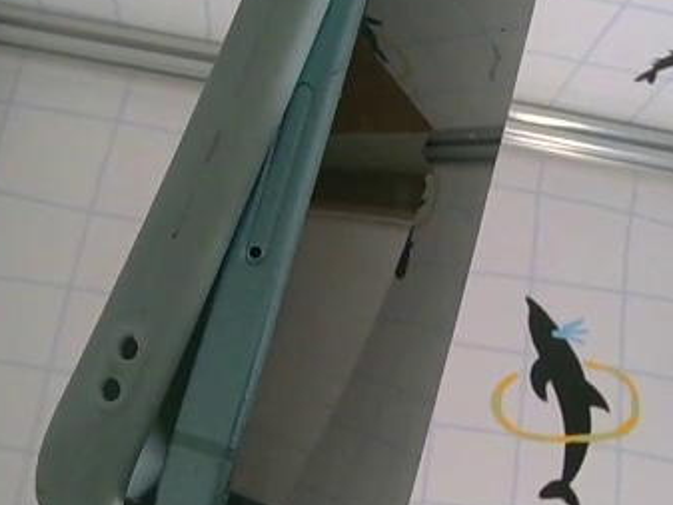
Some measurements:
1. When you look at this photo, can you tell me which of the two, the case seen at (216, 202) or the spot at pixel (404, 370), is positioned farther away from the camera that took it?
the spot at pixel (404, 370)
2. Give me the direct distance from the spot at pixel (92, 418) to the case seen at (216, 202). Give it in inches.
~1.0 inches
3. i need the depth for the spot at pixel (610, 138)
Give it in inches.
~29.8 inches
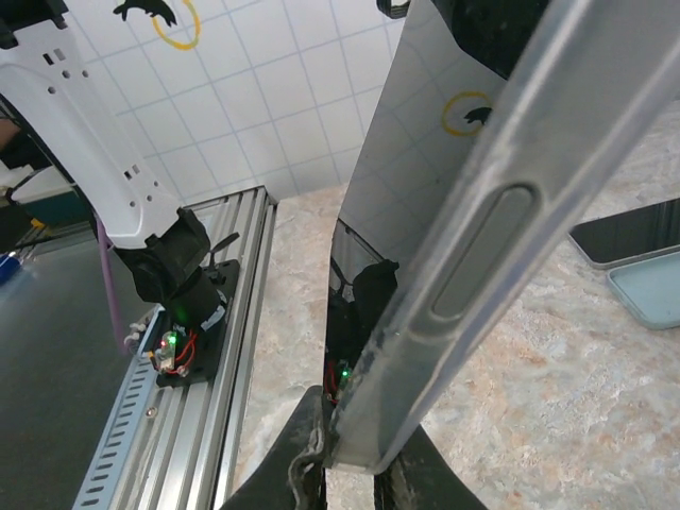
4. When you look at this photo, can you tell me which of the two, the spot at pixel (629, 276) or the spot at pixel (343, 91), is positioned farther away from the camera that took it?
the spot at pixel (343, 91)
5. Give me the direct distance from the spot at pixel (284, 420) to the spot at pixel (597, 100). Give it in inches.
~15.7 inches
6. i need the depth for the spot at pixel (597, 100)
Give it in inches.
~1.5 inches
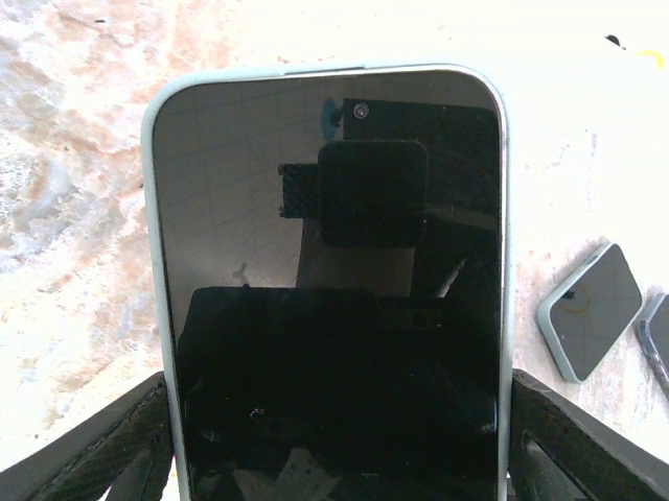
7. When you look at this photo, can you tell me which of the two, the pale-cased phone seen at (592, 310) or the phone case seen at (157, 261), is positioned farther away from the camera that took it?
the pale-cased phone
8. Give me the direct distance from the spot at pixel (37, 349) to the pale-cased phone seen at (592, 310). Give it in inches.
~15.7 inches
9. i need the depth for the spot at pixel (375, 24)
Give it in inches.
~12.3 inches
